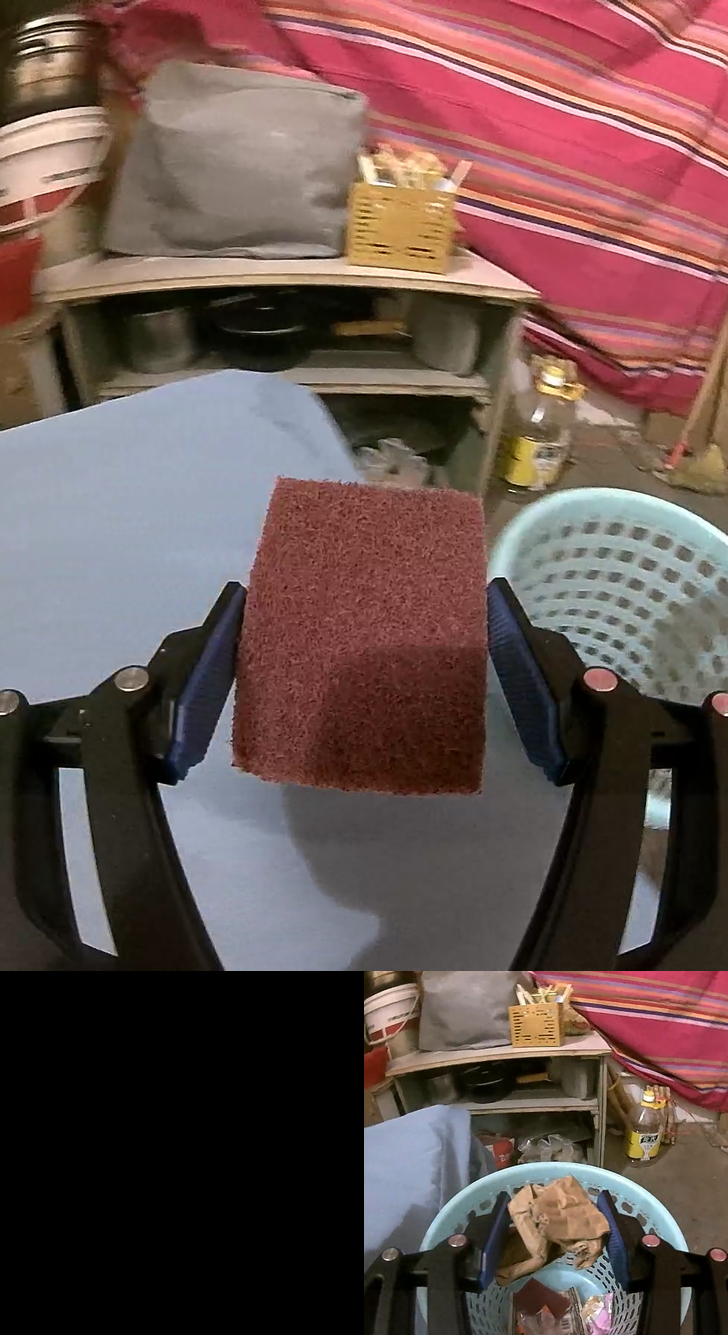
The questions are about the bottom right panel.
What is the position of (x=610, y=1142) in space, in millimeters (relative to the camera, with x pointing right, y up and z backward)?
(324, 49, -1154)

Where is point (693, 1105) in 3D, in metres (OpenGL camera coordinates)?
(0.856, 0.261, -1.158)

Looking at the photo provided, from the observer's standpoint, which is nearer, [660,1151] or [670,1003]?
[670,1003]

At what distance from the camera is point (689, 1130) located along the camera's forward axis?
1.211 metres

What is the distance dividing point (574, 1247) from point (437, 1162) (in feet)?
1.026

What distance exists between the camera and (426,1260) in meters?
0.071

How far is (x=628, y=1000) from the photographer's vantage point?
781 millimetres

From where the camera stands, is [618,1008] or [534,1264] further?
[618,1008]

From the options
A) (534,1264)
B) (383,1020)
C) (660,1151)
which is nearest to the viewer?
(534,1264)

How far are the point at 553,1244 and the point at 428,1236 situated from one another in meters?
0.167

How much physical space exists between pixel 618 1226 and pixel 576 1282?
0.358m

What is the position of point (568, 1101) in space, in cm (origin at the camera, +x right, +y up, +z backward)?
(7.8, 17.1, -77.7)

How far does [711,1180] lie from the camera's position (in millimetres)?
888

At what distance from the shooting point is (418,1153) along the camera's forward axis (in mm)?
363

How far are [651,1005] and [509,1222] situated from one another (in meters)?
1.046

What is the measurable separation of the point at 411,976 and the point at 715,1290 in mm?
1258

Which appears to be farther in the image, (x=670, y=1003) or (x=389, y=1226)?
(x=670, y=1003)

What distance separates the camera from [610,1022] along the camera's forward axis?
0.851m

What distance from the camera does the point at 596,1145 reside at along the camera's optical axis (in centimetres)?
86.7

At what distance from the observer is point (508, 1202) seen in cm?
11.0

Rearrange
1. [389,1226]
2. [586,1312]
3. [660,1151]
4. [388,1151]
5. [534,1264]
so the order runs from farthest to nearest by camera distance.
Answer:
[660,1151] > [388,1151] > [586,1312] > [389,1226] > [534,1264]

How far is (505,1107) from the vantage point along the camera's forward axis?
79.5 centimetres

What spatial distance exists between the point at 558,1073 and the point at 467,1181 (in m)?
0.578
